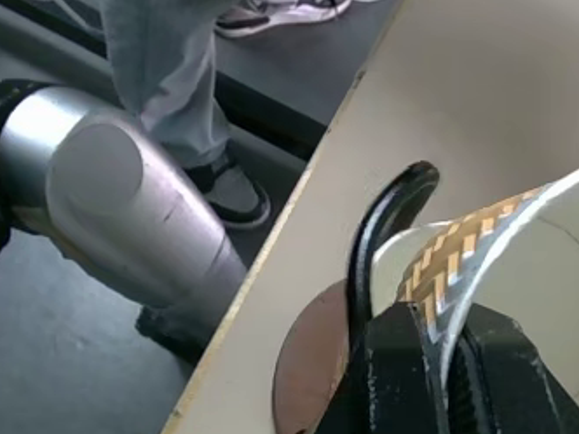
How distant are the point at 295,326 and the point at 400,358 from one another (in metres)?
0.204

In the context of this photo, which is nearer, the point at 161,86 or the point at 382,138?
the point at 382,138

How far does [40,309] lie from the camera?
107.0 cm

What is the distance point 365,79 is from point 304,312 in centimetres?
12.0

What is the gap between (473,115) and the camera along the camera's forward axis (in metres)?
0.329

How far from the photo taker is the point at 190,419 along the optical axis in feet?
0.859

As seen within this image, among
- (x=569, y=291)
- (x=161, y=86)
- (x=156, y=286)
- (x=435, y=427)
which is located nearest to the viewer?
(x=435, y=427)

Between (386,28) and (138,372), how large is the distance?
826mm

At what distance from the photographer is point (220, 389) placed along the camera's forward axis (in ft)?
0.876

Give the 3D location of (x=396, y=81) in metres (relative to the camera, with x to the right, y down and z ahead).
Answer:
(0.052, -0.065, 0.332)

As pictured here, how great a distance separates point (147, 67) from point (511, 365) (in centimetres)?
84.0

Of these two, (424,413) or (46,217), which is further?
(46,217)

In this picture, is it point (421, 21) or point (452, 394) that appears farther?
point (421, 21)

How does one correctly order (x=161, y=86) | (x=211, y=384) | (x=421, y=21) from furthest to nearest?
(x=161, y=86) > (x=421, y=21) > (x=211, y=384)

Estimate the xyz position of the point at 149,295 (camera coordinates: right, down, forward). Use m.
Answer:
(-0.094, 0.054, 0.479)

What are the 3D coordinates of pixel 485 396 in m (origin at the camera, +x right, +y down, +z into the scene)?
(0.020, 0.018, 0.068)

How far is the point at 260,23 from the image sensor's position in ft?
4.085

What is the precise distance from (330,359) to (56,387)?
33.68 inches

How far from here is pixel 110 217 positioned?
40.0 centimetres

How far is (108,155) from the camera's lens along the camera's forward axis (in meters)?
0.395

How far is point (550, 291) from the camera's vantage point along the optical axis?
148 millimetres

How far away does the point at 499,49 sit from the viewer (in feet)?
1.137
